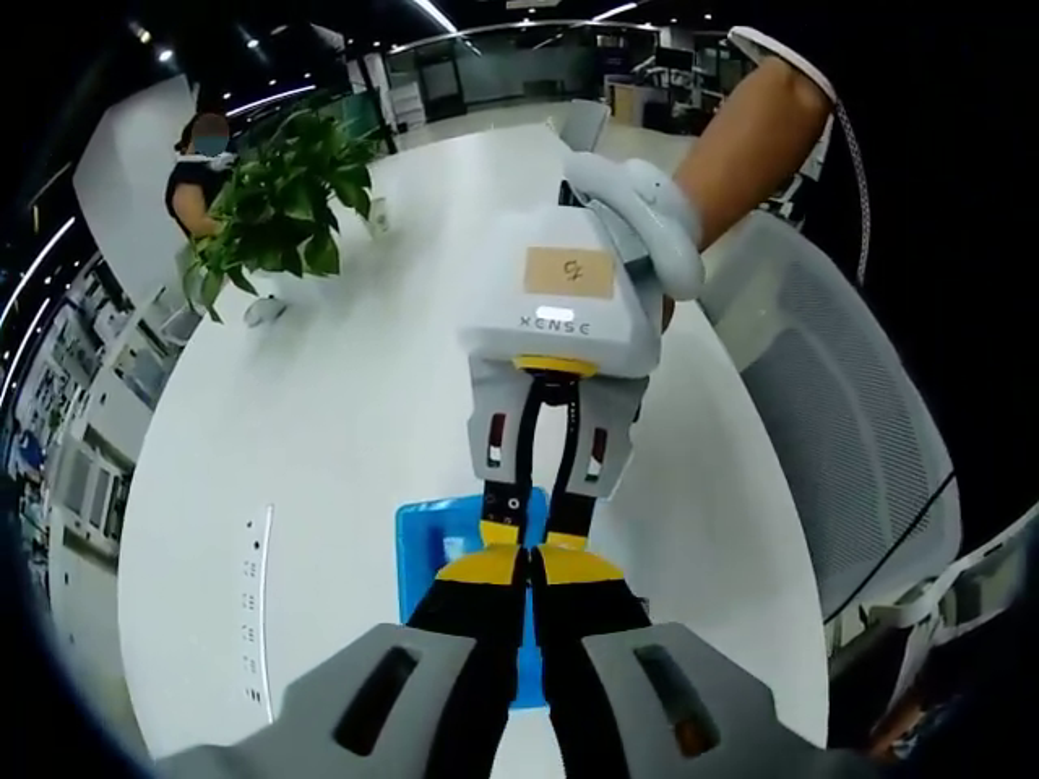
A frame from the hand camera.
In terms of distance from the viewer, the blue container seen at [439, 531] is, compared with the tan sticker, farther.
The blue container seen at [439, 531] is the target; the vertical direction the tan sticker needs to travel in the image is down.
